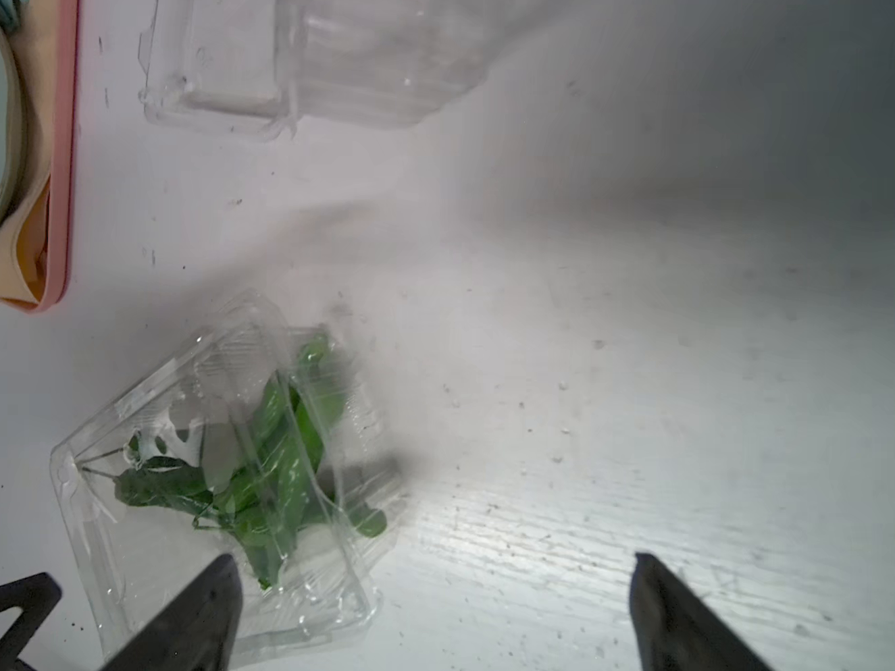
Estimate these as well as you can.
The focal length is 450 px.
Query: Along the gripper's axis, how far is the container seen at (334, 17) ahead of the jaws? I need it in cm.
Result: 20.7 centimeters.
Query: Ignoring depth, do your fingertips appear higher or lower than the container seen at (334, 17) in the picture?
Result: Lower.
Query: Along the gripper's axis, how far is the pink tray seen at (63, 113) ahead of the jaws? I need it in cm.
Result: 29.8 centimeters.
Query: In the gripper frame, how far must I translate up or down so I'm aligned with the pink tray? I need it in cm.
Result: Up by 6.5 centimeters.
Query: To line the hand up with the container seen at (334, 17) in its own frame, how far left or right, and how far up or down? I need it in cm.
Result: Left by 5.3 centimeters, up by 11.3 centimeters.
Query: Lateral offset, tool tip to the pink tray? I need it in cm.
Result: Left by 27.6 centimeters.
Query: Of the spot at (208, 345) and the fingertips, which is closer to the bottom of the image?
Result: The fingertips.
